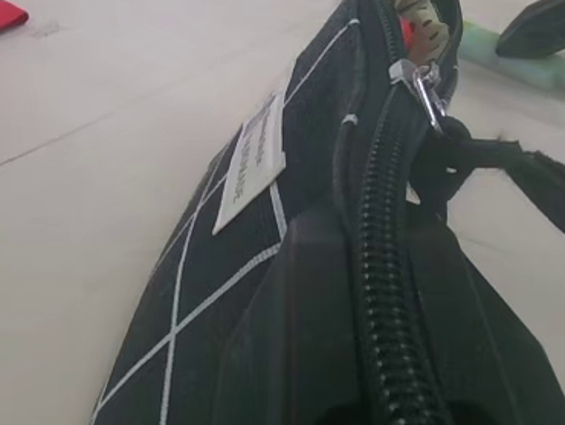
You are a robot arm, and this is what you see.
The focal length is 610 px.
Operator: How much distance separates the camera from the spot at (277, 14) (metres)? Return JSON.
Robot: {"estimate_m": 0.476}
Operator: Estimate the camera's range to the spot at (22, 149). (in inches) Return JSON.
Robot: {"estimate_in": 11.5}
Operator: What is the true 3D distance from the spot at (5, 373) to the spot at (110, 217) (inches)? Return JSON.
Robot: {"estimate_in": 3.2}
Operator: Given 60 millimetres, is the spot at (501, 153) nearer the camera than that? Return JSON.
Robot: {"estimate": false}
